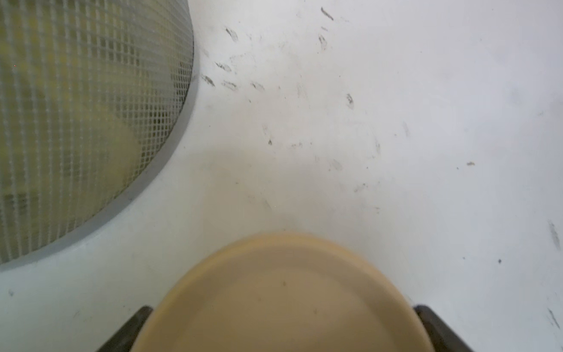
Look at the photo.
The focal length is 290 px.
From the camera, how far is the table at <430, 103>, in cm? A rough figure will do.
19 centimeters.

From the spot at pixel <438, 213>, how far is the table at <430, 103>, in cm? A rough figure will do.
7 centimeters.

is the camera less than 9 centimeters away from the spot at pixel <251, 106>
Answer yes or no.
No.

